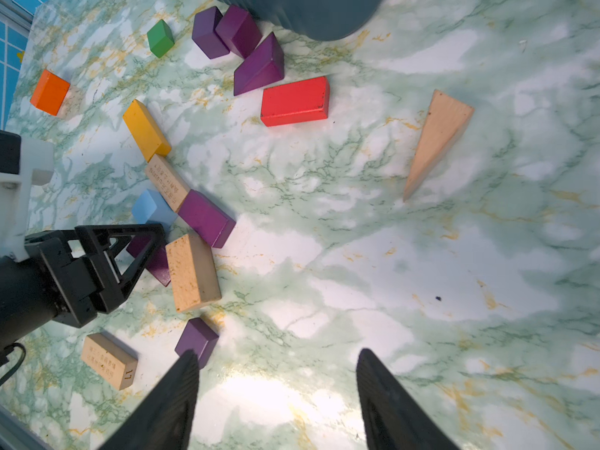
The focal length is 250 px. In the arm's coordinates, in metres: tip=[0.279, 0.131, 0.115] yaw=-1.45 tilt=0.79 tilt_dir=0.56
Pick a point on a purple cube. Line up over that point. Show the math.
Purple cube: at (197, 338)
Going straight down, the gripper lands at: (327, 324)
Error right in the picture ~ -0.112 m
Error up in the picture ~ -0.016 m
Picture right, in the arm's axes = (cos(yaw), sin(yaw)) = (cos(-1.45), sin(-1.45)) = (0.121, -0.993)
Picture up, in the arm's axes = (-sin(yaw), cos(yaw)) = (0.993, 0.121)
Move = error right * picture right + error up * picture up = -0.112 * (0.121, -0.993) + (-0.016) * (0.993, 0.121) = (-0.029, 0.109) m
Goal = tip + move = (0.279, 0.131) + (-0.029, 0.109) = (0.250, 0.240) m
Distance to move = sqrt((-0.029)**2 + 0.109**2) = 0.113 m
Lined up before moving (within 0.02 m)? 0.113 >= 0.02, so no
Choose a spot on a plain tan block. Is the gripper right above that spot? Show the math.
Plain tan block: at (193, 272)
Going straight down, the gripper lands at: (327, 324)
Error right in the picture ~ -0.106 m
Error up in the picture ~ 0.036 m
Picture right, in the arm's axes = (cos(yaw), sin(yaw)) = (cos(-1.45), sin(-1.45)) = (0.121, -0.993)
Picture up, in the arm's axes = (-sin(yaw), cos(yaw)) = (0.993, 0.121)
Move = error right * picture right + error up * picture up = -0.106 * (0.121, -0.993) + 0.036 * (0.993, 0.121) = (0.023, 0.110) m
Goal = tip + move = (0.279, 0.131) + (0.023, 0.110) = (0.302, 0.241) m
Distance to move = sqrt(0.023**2 + 0.110**2) = 0.112 m
Lined up (within 0.02 m)? 0.112 >= 0.02, so no
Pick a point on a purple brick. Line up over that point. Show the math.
Purple brick: at (156, 259)
Going straight down, the gripper lands at: (327, 324)
Error right in the picture ~ -0.173 m
Error up in the picture ~ 0.050 m
Picture right, in the arm's axes = (cos(yaw), sin(yaw)) = (cos(-1.45), sin(-1.45)) = (0.121, -0.993)
Picture up, in the arm's axes = (-sin(yaw), cos(yaw)) = (0.993, 0.121)
Move = error right * picture right + error up * picture up = -0.173 * (0.121, -0.993) + 0.050 * (0.993, 0.121) = (0.029, 0.178) m
Goal = tip + move = (0.279, 0.131) + (0.029, 0.178) = (0.308, 0.309) m
Distance to move = sqrt(0.029**2 + 0.178**2) = 0.180 m
Lined up before moving (within 0.02 m)? 0.180 >= 0.02, so no
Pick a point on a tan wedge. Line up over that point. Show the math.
Tan wedge: at (437, 135)
Going straight down, the gripper lands at: (327, 324)
Error right in the picture ~ 0.079 m
Error up in the picture ~ 0.111 m
Picture right, in the arm's axes = (cos(yaw), sin(yaw)) = (cos(-1.45), sin(-1.45)) = (0.121, -0.993)
Picture up, in the arm's axes = (-sin(yaw), cos(yaw)) = (0.993, 0.121)
Move = error right * picture right + error up * picture up = 0.079 * (0.121, -0.993) + 0.111 * (0.993, 0.121) = (0.120, -0.065) m
Goal = tip + move = (0.279, 0.131) + (0.120, -0.065) = (0.399, 0.066) m
Distance to move = sqrt(0.120**2 + (-0.065)**2) = 0.136 m
Lined up before moving (within 0.02 m)? 0.136 >= 0.02, so no
